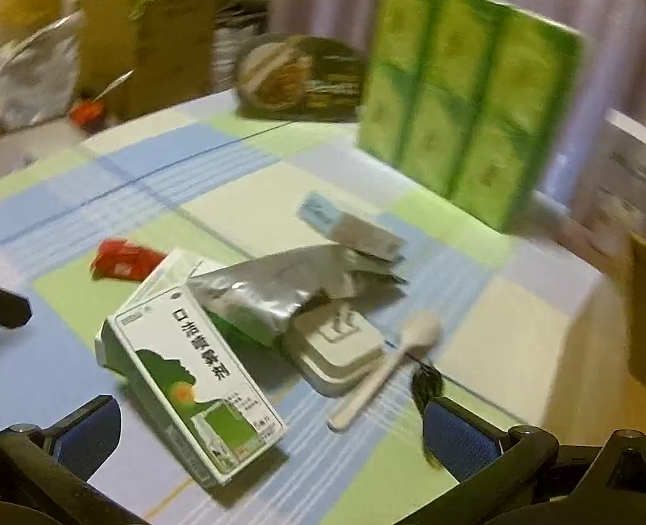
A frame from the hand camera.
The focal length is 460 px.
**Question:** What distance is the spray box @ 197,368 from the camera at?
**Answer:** 254 mm

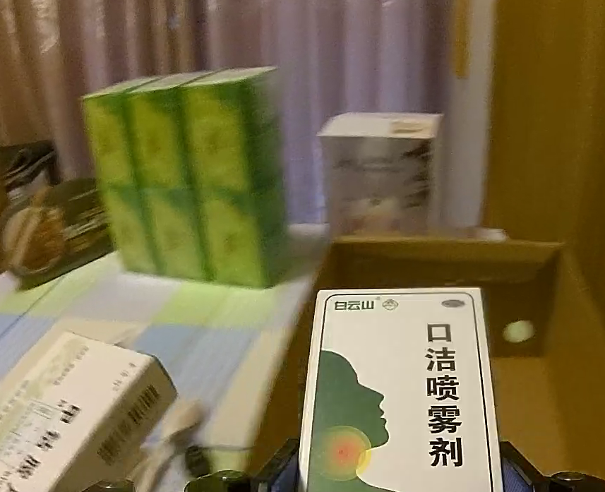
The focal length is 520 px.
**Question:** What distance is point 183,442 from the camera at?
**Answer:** 437 mm

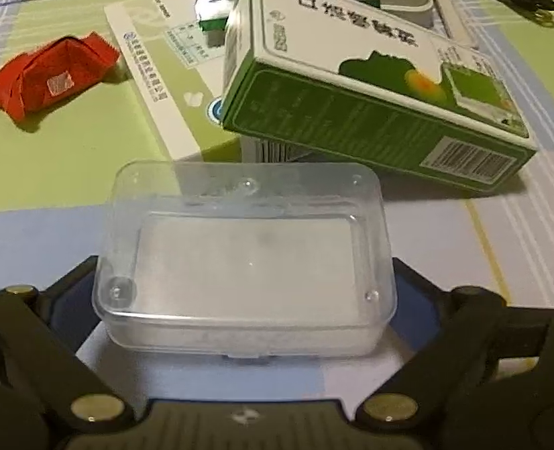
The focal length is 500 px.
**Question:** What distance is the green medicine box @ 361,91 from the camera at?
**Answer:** 142 mm

